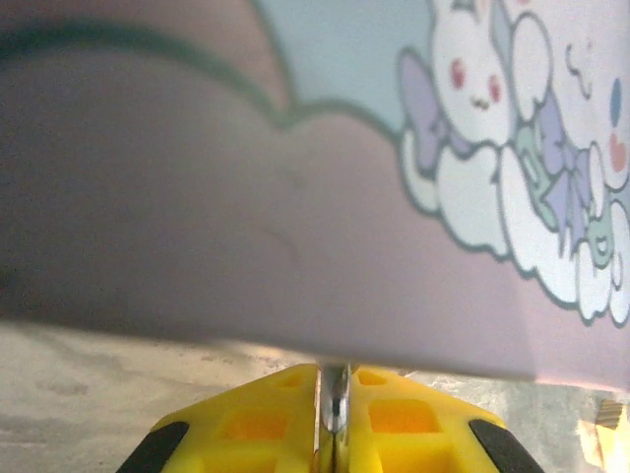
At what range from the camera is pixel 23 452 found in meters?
0.072

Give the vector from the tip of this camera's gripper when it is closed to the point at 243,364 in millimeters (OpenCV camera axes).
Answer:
(-22, -1, 9)

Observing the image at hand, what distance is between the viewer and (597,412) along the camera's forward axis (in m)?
0.322

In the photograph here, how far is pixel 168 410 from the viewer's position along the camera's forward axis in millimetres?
90

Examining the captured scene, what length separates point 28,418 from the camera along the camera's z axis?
0.072 m

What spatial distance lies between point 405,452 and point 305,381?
2.6cm

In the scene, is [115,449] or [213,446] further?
[115,449]

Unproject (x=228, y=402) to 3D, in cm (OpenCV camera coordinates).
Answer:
(-1.7, 3.0, 7.0)

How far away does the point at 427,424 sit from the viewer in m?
0.064

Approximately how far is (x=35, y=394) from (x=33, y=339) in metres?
0.011

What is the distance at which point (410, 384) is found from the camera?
75 mm

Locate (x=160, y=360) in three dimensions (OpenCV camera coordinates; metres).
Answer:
(-0.036, 0.028, 0.088)

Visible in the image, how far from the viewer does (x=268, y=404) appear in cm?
7.0

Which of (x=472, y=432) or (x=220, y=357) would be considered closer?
(x=472, y=432)

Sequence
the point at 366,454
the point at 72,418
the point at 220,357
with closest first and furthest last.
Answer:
the point at 366,454
the point at 72,418
the point at 220,357

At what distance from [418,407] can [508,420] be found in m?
0.180

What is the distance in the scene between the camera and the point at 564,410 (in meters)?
0.270

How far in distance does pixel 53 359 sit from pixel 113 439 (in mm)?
22

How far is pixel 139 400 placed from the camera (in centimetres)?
8.5

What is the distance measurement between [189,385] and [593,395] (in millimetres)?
352

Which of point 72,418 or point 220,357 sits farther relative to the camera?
point 220,357

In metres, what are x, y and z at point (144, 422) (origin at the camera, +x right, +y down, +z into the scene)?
(-0.039, 0.042, 0.086)

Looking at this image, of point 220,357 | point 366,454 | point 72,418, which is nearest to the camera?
point 366,454

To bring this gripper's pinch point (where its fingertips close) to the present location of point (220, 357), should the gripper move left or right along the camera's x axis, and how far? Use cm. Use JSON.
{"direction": "left", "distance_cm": 2.7}

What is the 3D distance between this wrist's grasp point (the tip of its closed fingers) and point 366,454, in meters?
0.039

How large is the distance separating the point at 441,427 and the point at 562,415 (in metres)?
0.272
